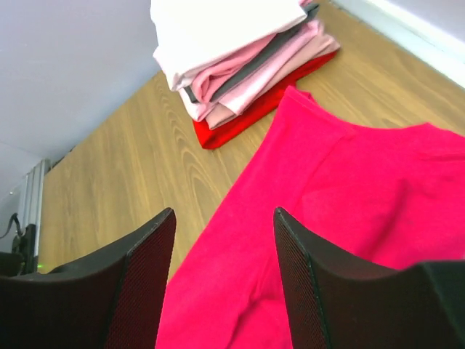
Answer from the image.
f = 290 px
**Question:** what's the forward distance to the pink t-shirt near (380, 192) from the fingertips along the approach axis
Reply in plain English.
**Answer:** To be level with the pink t-shirt near (380, 192), the gripper must still advance 83 millimeters.

**Question:** Estimate how far the pink t-shirt near (380, 192) sits to the left or right of the gripper tips. Reply in plain English.
**Answer:** Compared with the fingertips, the pink t-shirt near (380, 192) sits off to the side by 148 millimeters to the right.

